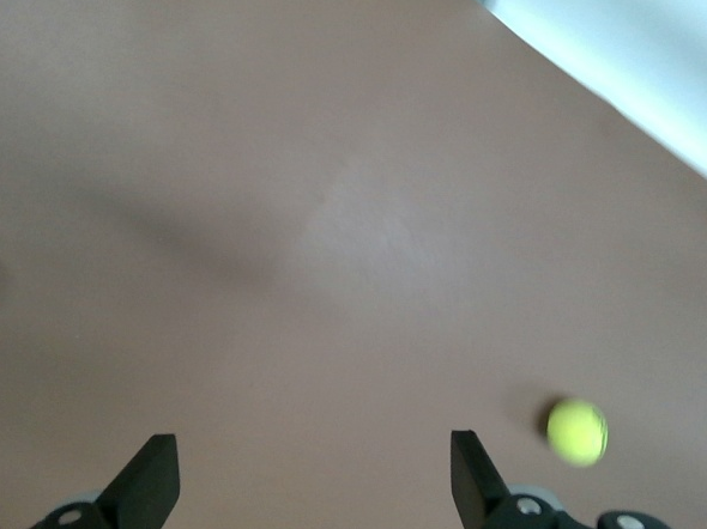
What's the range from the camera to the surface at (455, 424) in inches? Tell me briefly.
23 inches from the camera.

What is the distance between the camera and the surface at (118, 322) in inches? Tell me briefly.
About 21 inches from the camera.

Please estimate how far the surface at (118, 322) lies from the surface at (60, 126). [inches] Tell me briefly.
Approximately 9 inches.

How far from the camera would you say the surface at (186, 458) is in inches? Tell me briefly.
About 22 inches from the camera.

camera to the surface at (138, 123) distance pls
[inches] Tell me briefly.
20 inches, roughly.

